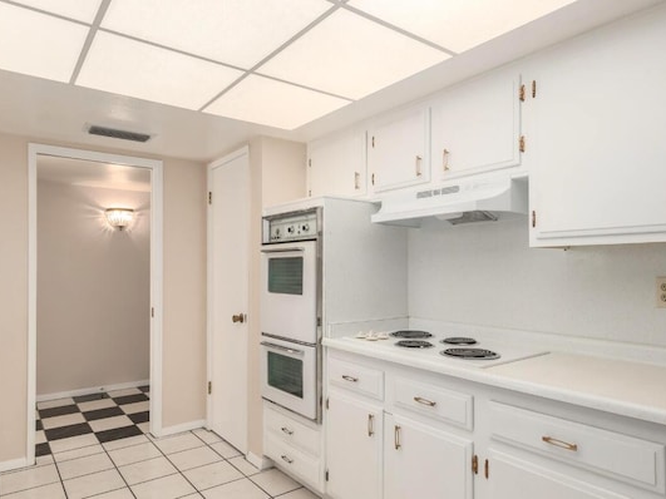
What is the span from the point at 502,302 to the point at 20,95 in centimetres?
275

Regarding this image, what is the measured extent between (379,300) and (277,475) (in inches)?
52.2

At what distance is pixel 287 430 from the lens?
105 inches

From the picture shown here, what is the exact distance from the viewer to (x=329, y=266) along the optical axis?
2465 mm

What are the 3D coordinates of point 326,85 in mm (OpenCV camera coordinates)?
(-35, -852, 2290)

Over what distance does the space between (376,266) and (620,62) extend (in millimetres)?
1498

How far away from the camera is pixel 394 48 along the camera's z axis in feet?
6.29

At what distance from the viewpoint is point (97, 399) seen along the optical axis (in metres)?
4.28

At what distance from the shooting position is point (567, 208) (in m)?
1.79

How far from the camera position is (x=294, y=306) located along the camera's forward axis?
2.61m

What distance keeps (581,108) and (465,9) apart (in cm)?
59

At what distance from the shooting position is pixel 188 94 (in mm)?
2338

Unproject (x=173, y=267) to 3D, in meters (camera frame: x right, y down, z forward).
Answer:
(-1.30, 0.15, 3.54)

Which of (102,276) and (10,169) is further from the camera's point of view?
(102,276)

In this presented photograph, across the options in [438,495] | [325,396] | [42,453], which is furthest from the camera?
[42,453]

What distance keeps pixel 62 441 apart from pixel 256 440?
1.58m

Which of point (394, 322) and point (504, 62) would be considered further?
point (394, 322)

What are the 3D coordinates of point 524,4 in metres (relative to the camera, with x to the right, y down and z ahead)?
(0.68, -0.88, 1.61)

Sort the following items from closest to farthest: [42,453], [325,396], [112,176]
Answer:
[325,396]
[42,453]
[112,176]

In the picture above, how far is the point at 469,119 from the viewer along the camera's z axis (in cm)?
216

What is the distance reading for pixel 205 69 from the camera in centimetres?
207

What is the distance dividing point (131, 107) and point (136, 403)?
9.80 feet

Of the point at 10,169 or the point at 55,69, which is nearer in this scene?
the point at 55,69
